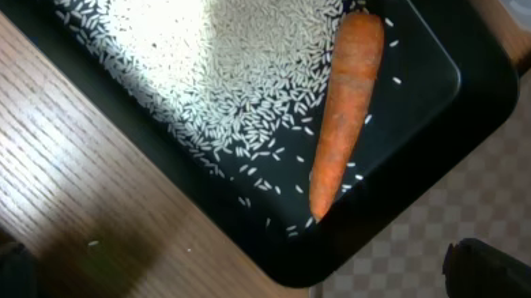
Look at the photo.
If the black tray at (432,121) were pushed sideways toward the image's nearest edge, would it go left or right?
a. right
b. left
a.
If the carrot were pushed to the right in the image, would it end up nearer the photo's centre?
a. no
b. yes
a.
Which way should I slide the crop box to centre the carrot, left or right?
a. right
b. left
a.
